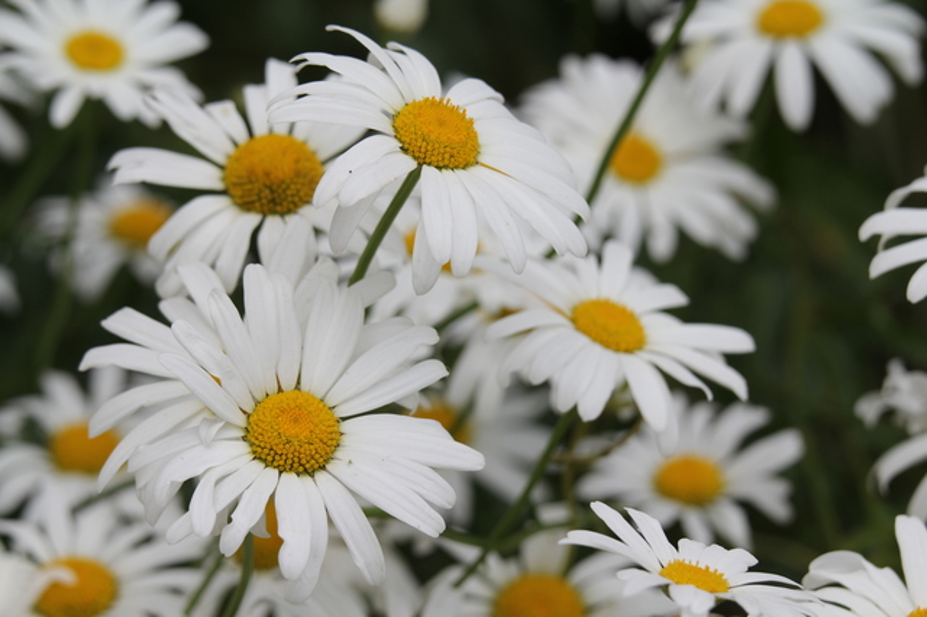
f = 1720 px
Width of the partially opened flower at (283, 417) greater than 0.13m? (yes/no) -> No
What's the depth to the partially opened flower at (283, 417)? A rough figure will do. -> Approximately 0.25m
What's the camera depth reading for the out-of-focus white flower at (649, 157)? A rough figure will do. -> Approximately 0.42m
